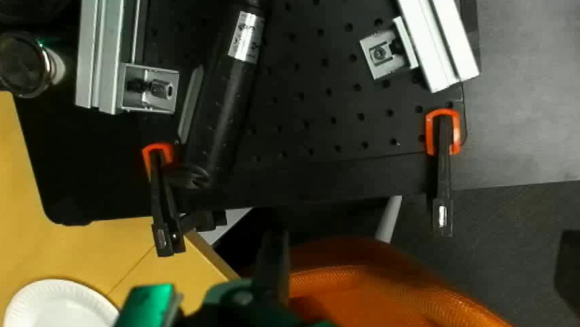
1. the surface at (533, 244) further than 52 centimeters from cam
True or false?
true
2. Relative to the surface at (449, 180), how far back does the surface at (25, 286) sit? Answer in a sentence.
The front-to-back separation from the surface at (449, 180) back to the surface at (25, 286) is 39.1 centimeters.
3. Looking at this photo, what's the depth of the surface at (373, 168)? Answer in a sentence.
The distance between the lens and the surface at (373, 168) is 42.8 centimeters.
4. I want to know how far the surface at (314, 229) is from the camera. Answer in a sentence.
The picture puts the surface at (314, 229) at a depth of 140.4 centimeters.
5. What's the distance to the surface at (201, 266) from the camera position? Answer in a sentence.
Looking through the camera, the surface at (201, 266) is about 68.7 centimeters away.
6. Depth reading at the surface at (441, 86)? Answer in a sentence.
Relative to the camera, the surface at (441, 86) sits at a depth of 36.3 centimeters.
